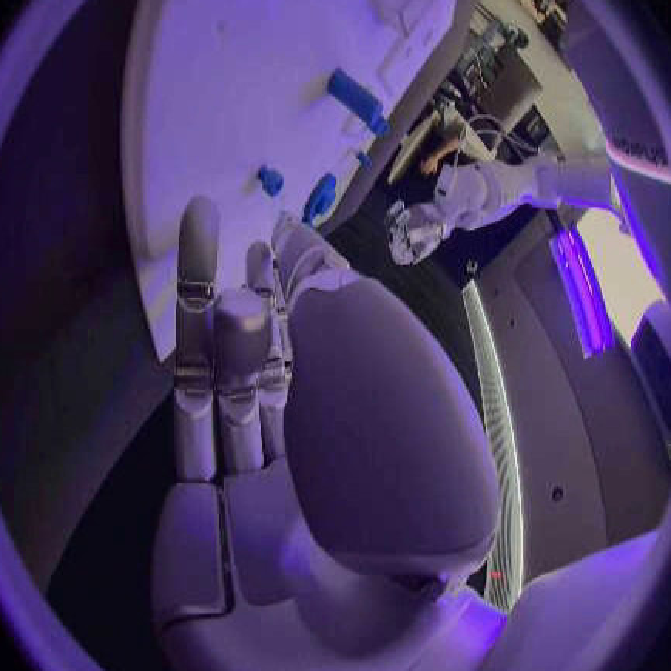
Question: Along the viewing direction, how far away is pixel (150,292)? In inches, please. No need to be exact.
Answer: Pixel (150,292) sits about 4 inches away.

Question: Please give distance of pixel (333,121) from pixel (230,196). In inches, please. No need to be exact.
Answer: Close to 5 inches.

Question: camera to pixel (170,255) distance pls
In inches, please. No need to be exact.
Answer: 4 inches.

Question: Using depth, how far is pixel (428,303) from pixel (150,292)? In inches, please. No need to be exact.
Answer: Estimated: 71 inches.

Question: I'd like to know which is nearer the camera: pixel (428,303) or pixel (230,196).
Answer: Pixel (230,196) is in front.

